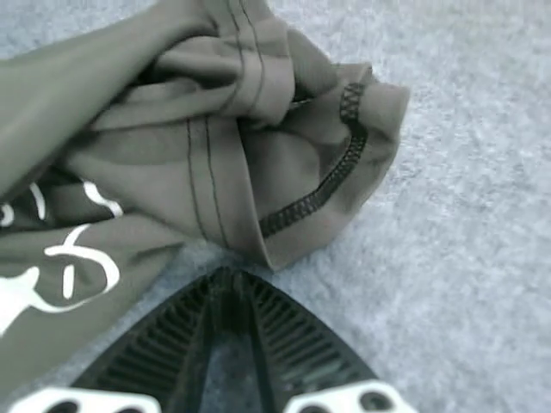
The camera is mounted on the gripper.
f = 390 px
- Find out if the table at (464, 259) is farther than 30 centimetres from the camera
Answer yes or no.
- no
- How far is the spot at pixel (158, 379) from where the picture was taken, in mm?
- Around 81 millimetres.
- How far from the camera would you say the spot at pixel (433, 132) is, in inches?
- Looks like 7.0 inches.
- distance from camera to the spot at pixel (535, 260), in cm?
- 14.8 centimetres, roughly.
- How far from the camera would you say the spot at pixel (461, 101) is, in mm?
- It's roughly 185 millimetres from the lens.
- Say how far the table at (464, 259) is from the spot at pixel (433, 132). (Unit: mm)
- Just about 61 millimetres.
